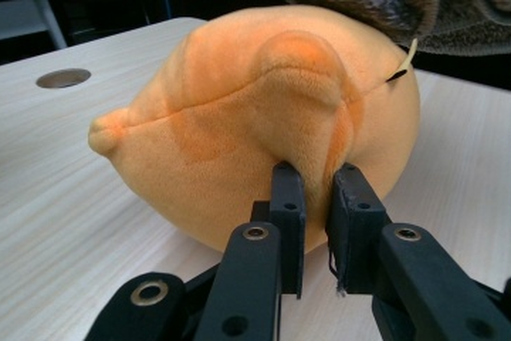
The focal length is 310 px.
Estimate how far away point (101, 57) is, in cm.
36.5
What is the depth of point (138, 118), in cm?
12.0
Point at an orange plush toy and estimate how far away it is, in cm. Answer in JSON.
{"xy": [256, 121], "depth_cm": 9.5}
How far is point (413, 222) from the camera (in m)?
0.185
